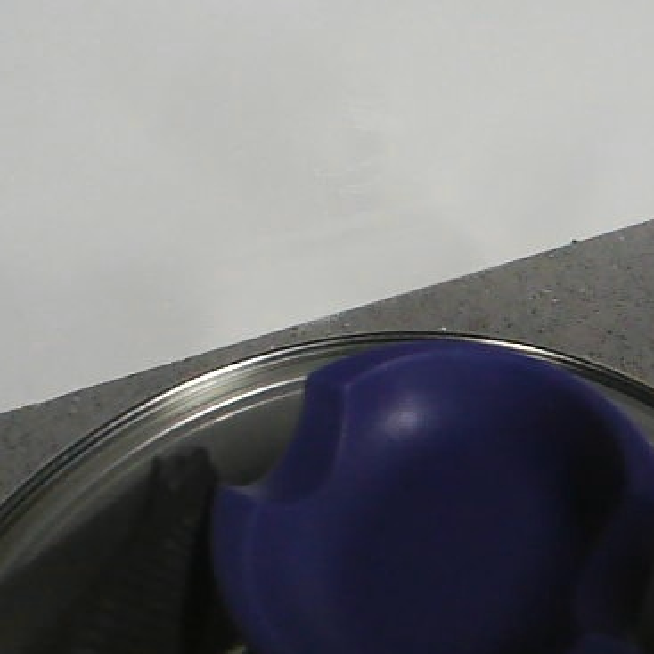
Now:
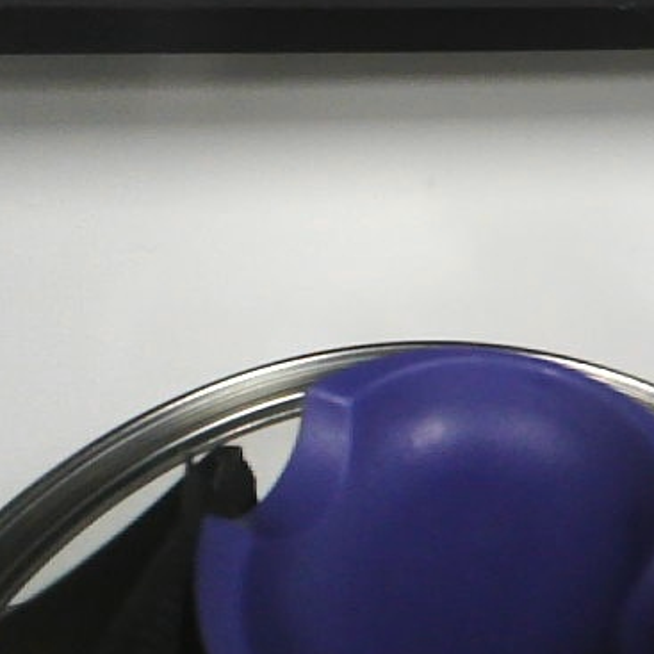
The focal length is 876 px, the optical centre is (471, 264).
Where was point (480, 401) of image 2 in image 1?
moved
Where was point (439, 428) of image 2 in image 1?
moved
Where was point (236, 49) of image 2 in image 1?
out of view
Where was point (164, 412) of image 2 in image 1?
moved
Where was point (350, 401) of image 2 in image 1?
moved
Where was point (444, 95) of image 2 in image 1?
out of view
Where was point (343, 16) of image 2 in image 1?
out of view
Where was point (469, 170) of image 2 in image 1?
out of view
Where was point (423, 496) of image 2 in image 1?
moved
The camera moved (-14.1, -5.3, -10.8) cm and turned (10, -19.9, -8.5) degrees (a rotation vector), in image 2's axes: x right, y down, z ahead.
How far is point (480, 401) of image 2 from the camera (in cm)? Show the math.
In image 1: it moved, so can't triangulate
Depth ≈ 11.6 cm
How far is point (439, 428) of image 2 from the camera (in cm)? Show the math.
In image 1: it moved, so can't triangulate
Depth ≈ 11.4 cm
